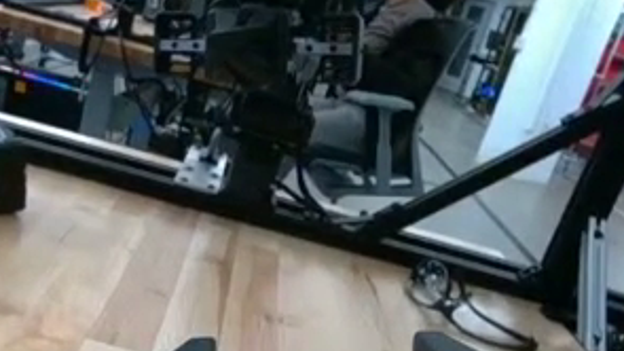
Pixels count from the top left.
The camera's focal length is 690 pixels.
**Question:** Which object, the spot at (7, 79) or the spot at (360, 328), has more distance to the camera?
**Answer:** the spot at (7, 79)

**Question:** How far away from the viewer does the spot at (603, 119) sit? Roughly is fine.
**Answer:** 0.74 meters

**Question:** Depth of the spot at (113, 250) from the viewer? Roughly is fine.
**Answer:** 0.57 meters

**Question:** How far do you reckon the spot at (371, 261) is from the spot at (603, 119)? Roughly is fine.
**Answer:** 0.28 meters

